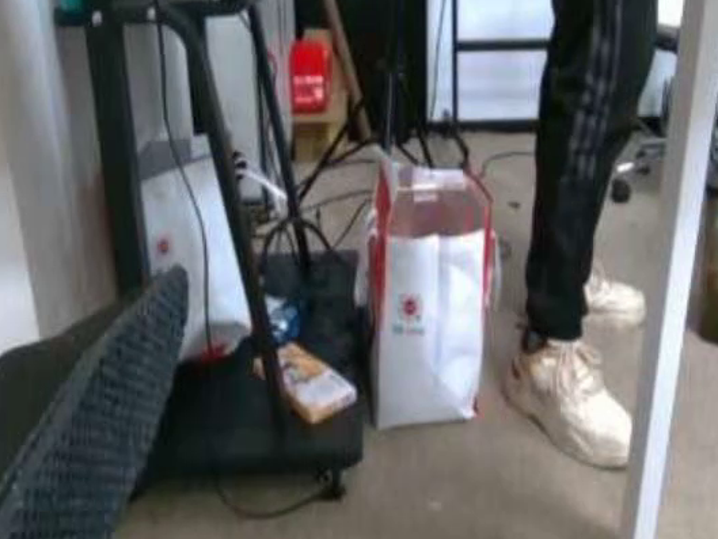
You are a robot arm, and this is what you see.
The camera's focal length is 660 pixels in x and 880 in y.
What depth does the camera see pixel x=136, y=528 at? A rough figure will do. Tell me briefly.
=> 1012 millimeters, roughly.
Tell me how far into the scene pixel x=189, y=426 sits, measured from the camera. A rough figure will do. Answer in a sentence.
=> It's about 1074 millimeters away.
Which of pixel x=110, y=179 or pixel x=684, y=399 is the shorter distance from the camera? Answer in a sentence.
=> Pixel x=110, y=179 sits closer.
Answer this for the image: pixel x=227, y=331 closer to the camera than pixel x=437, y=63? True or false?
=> True
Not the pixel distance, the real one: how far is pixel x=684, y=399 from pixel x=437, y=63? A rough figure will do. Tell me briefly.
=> Somewhere around 1818 millimeters.
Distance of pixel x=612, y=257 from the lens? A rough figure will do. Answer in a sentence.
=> The camera is 1845 millimeters from pixel x=612, y=257.
